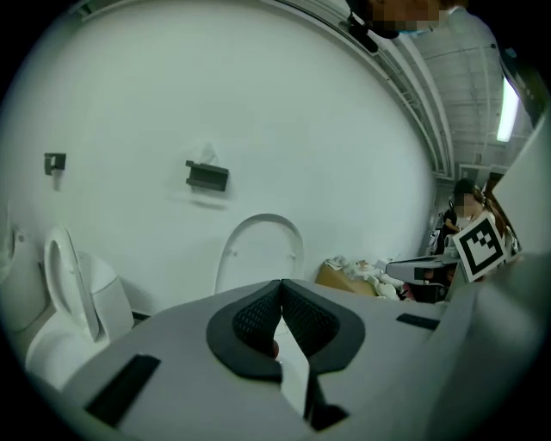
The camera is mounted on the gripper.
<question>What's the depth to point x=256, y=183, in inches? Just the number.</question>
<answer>23</answer>
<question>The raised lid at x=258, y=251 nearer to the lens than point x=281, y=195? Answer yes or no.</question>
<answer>Yes</answer>
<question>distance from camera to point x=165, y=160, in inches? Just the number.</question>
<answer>17</answer>
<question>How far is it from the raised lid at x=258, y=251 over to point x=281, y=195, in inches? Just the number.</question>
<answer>12</answer>
